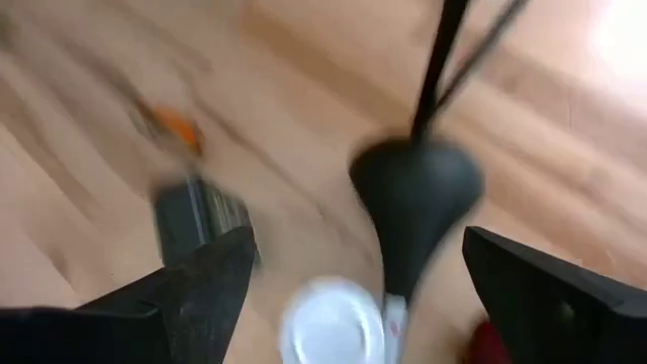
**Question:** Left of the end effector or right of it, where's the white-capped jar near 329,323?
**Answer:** left

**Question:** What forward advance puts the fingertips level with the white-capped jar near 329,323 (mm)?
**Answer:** 11 millimeters

